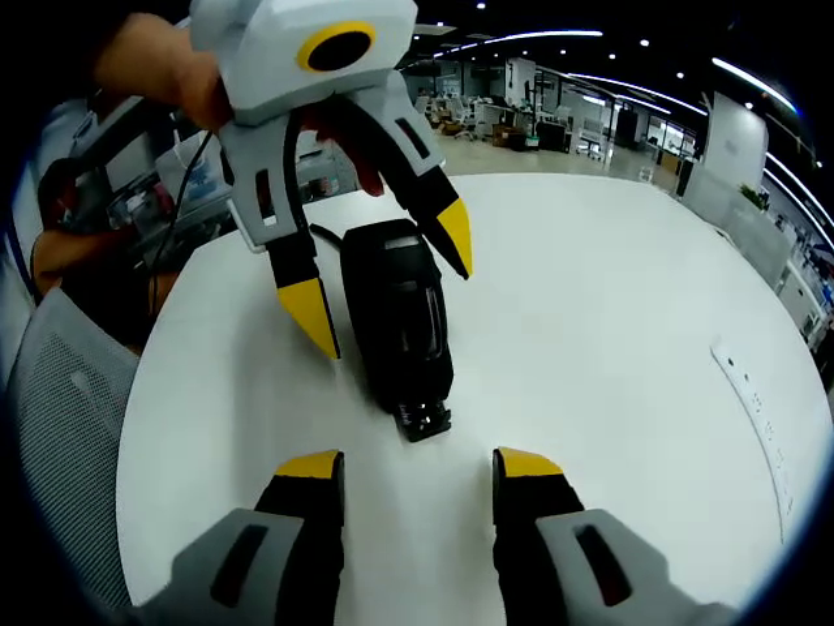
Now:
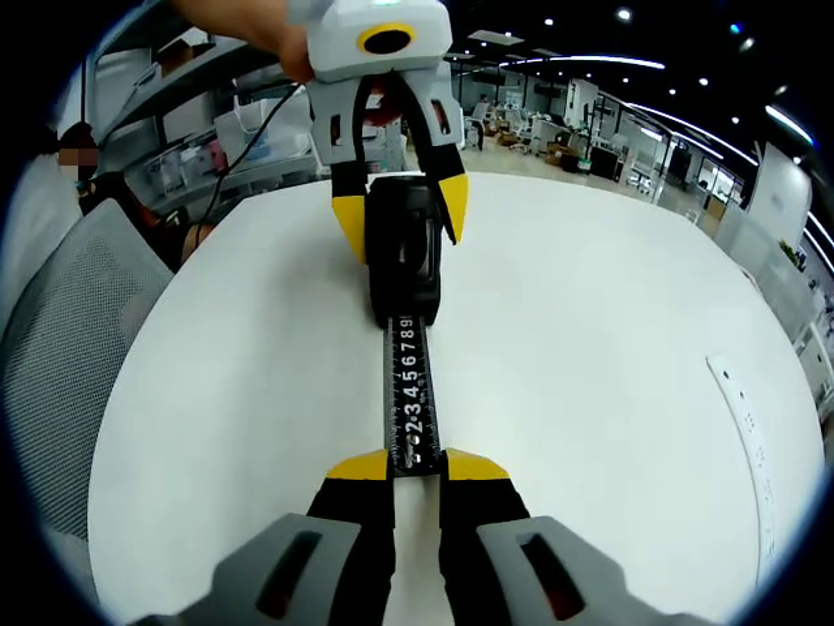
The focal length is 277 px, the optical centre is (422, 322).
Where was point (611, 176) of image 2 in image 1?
[561, 149]
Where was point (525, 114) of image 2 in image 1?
[466, 100]
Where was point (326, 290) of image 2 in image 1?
[312, 363]
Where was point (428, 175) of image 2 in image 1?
[415, 215]
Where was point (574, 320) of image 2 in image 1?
[587, 343]
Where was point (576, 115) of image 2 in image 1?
[517, 94]
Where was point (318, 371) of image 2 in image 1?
hidden
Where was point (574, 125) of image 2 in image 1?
[516, 104]
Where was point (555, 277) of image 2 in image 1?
[557, 294]
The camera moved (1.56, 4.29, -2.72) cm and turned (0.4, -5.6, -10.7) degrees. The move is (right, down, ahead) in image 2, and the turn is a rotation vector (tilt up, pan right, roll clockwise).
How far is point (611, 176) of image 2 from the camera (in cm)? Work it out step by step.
Match in image 1: (561, 149)
Lens distortion: too large to triangulate
Depth: about 342.4 cm
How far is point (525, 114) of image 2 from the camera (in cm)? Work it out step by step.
Match in image 1: (466, 100)
Lens distortion: too large to triangulate
Depth: about 360.8 cm
